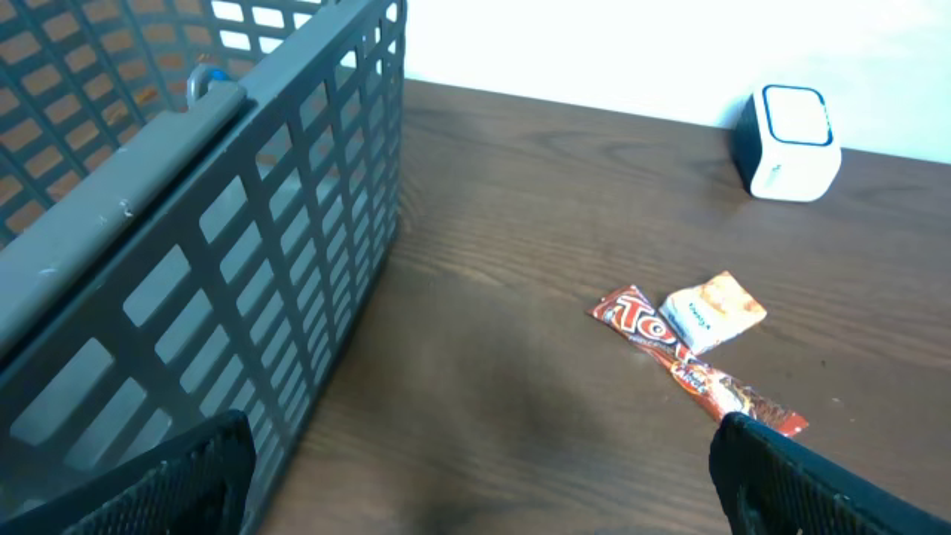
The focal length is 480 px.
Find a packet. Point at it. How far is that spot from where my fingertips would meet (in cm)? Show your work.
Where the fingertips would meet: pixel (473, 438), depth ≈ 9.5 cm
Packet: pixel (711, 311), depth ≈ 40.5 cm
Forward = object depth − fingertip depth = 40.5 − 9.5 = 31.0 cm
Right of the fingertips ≈ 19.7 cm
Down from the fingertips ≈ 0.3 cm
Straight-line distance = √(forward² + right² + down²) = √(31.0² + 19.7² + 0.3²) = 36.7 cm
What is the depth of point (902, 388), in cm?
40.3
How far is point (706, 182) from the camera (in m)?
0.569
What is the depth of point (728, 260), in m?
0.488
